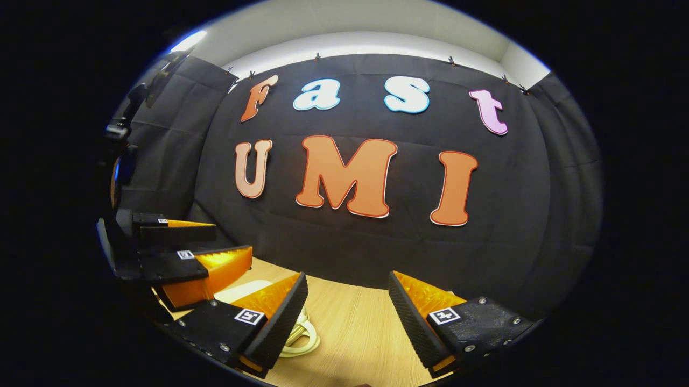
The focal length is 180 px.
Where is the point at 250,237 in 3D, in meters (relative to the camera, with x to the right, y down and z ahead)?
(-0.429, 0.141, 0.739)

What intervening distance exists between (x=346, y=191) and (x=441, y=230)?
1.148 ft

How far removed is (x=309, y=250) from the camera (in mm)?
648

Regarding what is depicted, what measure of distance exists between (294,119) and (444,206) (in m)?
0.653

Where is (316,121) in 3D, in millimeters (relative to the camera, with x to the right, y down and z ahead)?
(-94, -368, 569)

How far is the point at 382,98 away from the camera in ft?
1.655

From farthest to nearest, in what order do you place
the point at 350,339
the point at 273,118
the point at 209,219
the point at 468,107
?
the point at 209,219 > the point at 273,118 > the point at 468,107 > the point at 350,339

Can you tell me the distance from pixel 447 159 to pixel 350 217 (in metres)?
0.396

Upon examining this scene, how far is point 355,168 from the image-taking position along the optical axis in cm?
55.3

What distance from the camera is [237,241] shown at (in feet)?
2.572

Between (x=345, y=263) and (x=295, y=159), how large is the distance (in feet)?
1.531

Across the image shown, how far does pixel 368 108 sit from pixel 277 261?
0.776 meters

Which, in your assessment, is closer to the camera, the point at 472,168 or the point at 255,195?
the point at 472,168

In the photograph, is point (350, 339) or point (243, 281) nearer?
point (350, 339)

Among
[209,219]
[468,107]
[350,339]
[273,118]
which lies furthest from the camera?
[209,219]

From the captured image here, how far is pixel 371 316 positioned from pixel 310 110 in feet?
2.824

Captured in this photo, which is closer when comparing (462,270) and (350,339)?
(350,339)

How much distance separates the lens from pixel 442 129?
1.559 ft

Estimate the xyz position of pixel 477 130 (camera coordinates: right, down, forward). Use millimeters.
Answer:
(492, -329, 441)

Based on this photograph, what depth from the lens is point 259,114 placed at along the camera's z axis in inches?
25.59

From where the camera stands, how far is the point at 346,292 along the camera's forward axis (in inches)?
24.85

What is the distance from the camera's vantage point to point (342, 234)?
1.982ft

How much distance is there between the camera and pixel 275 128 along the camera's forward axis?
0.618m
